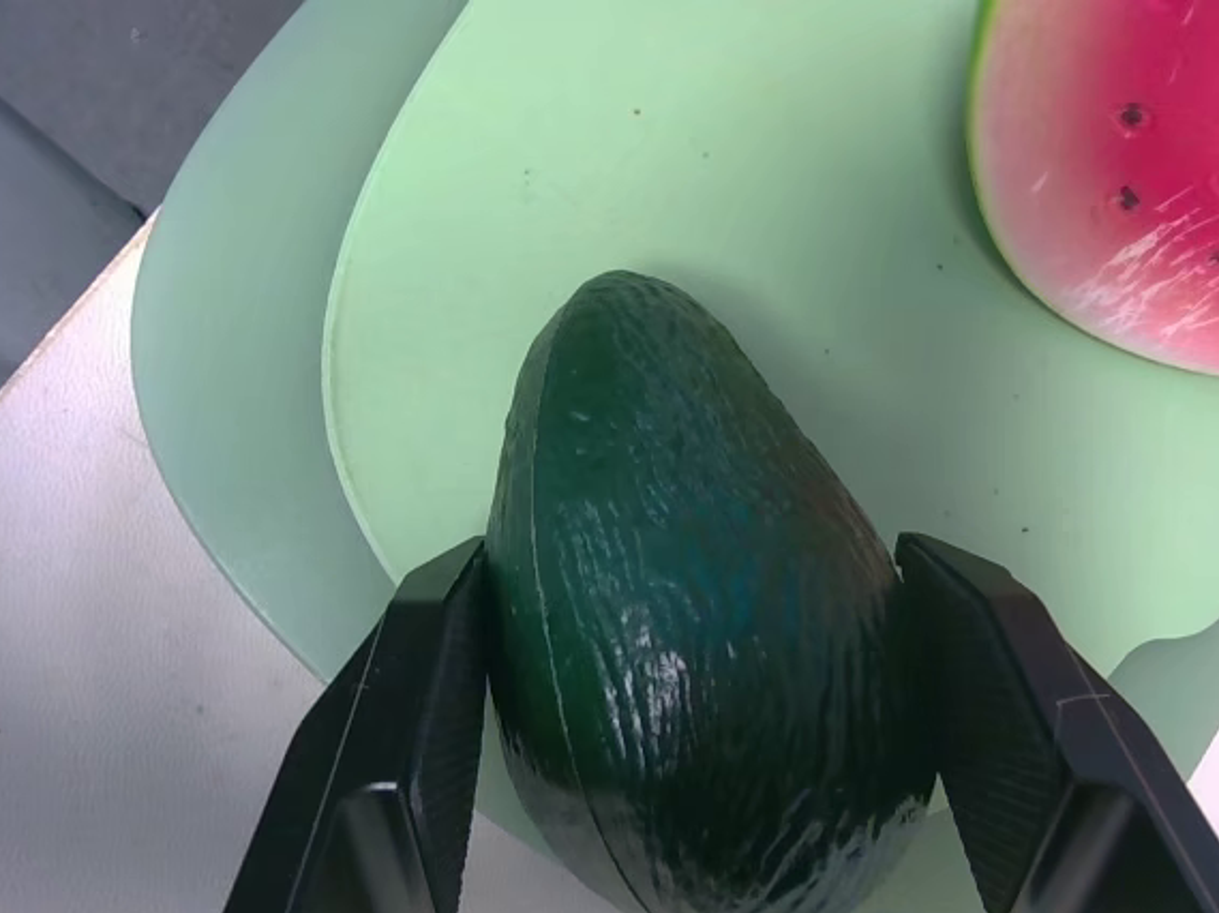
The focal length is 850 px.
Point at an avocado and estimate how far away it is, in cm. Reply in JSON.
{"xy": [688, 622], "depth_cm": 9.7}
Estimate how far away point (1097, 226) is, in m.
0.139
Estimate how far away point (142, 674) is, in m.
0.130
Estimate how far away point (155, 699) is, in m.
0.130
